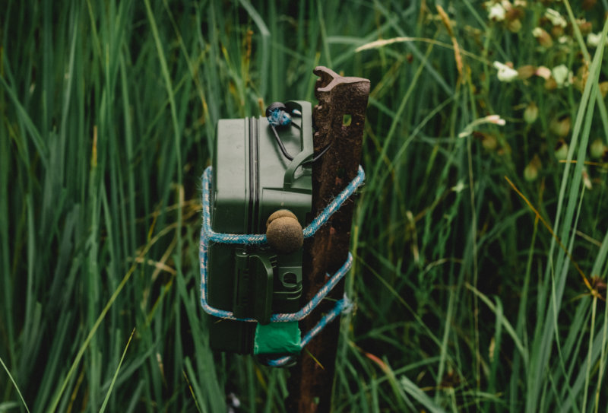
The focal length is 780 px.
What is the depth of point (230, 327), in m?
0.669
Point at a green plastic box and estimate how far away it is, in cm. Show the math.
Location: (248, 213)
Edges: (248, 352), (264, 117)
Apparent span = √((264 - 248)² + (352 - 117)²) = 236 px
Actual span ≈ 19.0 cm
Distance = focal length × actual span / apparent span = 780 × 19.0 / 236 = 62.8 cm
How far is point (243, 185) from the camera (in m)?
0.612
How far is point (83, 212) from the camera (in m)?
0.871
